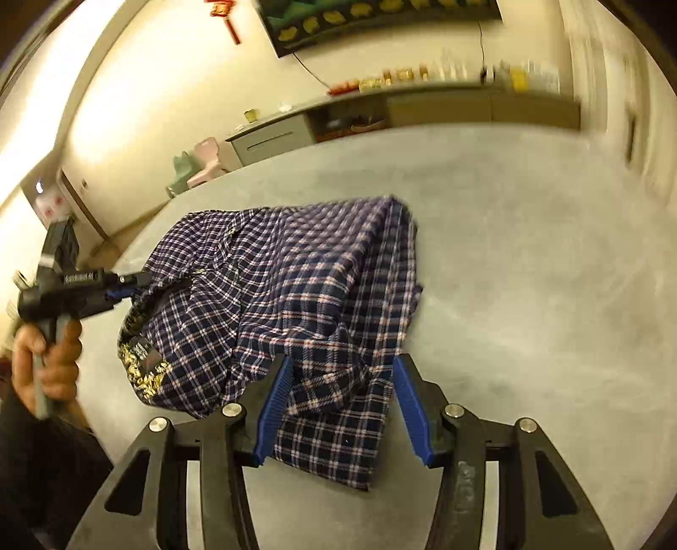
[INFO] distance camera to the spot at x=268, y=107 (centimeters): 154.3
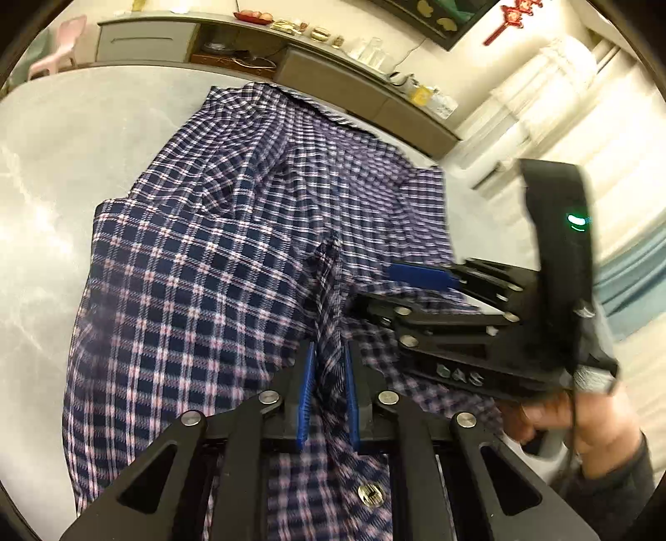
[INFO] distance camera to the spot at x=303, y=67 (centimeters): 90.1
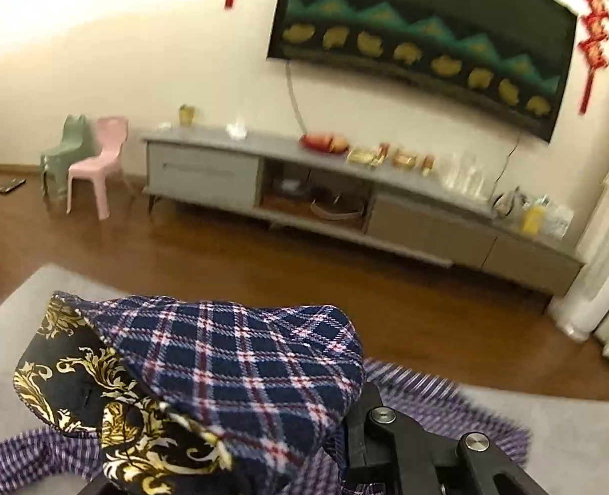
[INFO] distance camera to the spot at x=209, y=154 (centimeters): 127.2
